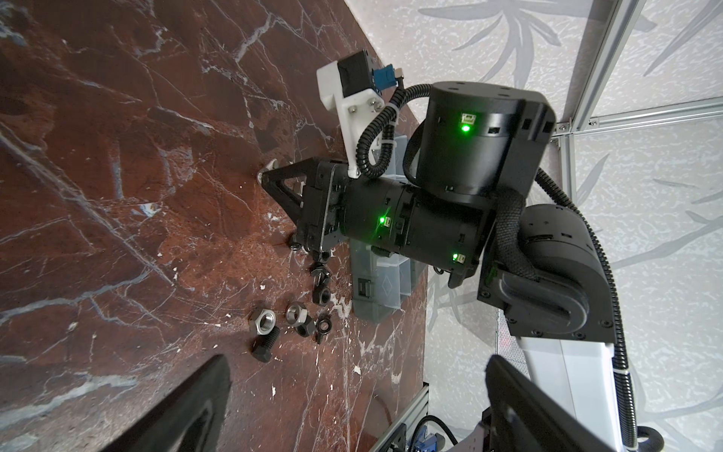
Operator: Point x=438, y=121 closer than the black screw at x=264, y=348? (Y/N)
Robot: Y
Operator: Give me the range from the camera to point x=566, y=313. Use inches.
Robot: 5.7 in
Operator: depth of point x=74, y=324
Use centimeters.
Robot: 15.7 cm
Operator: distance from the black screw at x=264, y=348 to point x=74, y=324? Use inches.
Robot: 5.6 in
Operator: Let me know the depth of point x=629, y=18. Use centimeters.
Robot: 40.8 cm
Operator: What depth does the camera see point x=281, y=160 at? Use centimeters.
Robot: 29.6 cm
